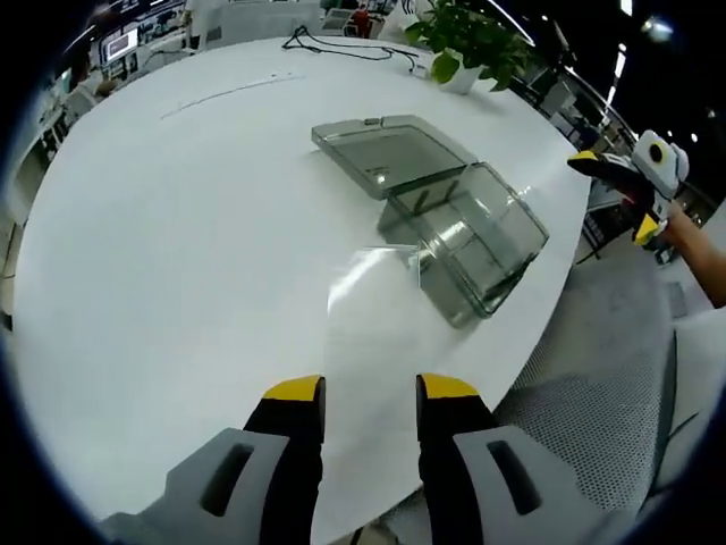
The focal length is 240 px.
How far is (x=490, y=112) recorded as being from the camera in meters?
0.524

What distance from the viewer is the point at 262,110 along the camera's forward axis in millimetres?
261

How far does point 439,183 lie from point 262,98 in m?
0.311

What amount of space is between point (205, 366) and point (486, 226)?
0.300m

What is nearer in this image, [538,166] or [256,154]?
[256,154]

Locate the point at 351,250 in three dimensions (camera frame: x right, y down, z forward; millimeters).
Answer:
(-14, -16, 193)

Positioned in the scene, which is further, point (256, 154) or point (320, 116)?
point (320, 116)

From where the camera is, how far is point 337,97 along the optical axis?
31.9 centimetres

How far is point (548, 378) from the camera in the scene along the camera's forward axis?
0.180 metres

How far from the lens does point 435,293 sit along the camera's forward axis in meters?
0.188

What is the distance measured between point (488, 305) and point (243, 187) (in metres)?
0.231

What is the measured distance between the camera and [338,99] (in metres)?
0.315

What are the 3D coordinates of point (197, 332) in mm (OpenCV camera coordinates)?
(-120, 43, 133)

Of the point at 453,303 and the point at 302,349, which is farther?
the point at 453,303

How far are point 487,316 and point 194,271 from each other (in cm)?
21.7

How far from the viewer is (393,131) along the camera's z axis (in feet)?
0.835

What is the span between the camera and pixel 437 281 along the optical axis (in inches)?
6.85

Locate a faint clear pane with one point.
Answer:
(374, 295)
